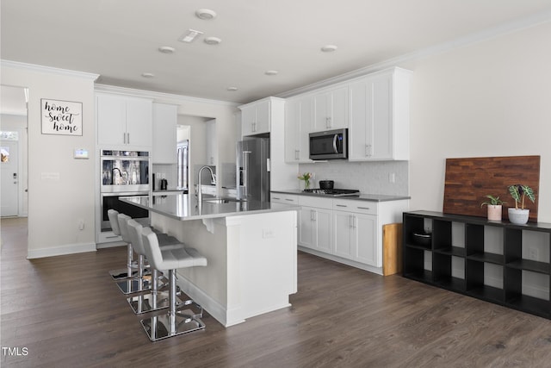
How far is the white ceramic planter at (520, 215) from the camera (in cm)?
318.7
